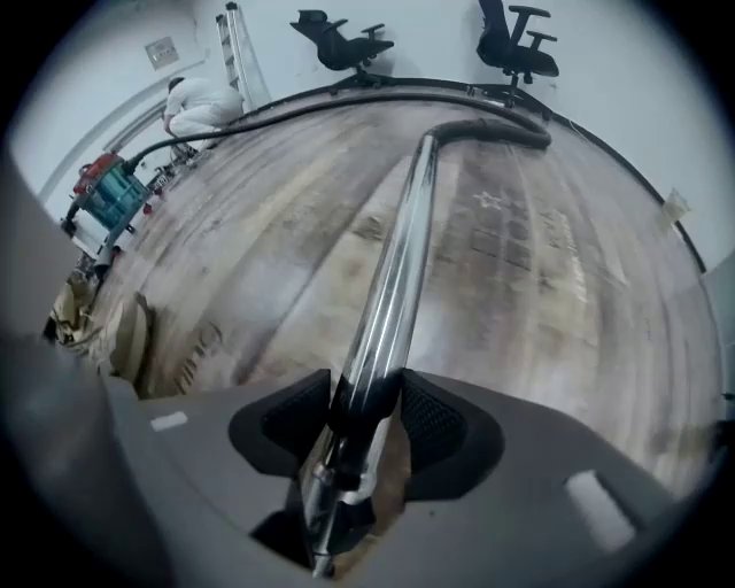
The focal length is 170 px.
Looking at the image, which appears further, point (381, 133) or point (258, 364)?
point (381, 133)

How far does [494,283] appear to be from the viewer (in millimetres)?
123

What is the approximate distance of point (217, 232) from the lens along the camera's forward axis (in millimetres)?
211

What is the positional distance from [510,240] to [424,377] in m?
0.157

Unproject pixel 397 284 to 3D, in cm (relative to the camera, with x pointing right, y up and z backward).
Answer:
(2.1, 0.2, -11.2)

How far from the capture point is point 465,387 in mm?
65

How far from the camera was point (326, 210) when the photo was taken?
188mm

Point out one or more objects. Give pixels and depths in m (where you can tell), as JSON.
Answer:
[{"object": "metal wand", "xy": [391, 276], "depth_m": 0.114}, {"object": "vacuum cleaner", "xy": [110, 195]}]

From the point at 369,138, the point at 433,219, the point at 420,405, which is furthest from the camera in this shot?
the point at 369,138

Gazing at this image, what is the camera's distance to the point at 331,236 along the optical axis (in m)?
0.168

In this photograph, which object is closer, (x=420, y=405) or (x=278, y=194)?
(x=420, y=405)

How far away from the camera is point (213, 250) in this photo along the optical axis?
0.631 ft

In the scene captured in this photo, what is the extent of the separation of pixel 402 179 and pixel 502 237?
0.450ft

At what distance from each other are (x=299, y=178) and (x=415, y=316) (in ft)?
0.875

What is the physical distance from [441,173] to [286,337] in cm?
26.2

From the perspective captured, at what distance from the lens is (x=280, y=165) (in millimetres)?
282

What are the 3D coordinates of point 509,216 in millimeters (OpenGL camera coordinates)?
(161, 79, -154)

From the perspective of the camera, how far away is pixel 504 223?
150 mm
